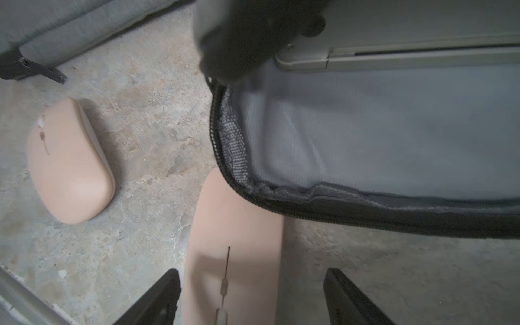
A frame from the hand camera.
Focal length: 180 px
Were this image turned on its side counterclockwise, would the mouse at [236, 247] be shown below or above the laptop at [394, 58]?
below
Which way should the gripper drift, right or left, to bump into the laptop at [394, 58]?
right
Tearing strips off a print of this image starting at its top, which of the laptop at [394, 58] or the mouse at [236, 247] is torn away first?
the laptop
